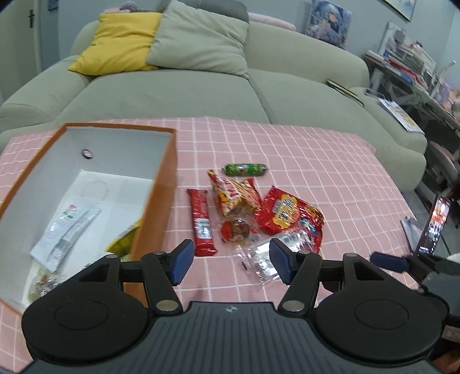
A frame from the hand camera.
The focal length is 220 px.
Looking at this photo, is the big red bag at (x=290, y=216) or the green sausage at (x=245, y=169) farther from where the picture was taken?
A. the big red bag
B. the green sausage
B
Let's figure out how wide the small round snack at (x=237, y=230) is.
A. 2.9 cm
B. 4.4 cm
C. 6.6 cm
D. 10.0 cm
B
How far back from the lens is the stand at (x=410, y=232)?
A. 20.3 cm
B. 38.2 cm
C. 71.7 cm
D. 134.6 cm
B
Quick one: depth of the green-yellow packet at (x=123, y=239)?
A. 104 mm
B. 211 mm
B
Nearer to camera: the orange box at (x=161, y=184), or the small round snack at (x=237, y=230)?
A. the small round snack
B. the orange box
B
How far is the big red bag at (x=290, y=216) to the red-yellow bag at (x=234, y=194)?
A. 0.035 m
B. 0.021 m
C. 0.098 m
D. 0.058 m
C
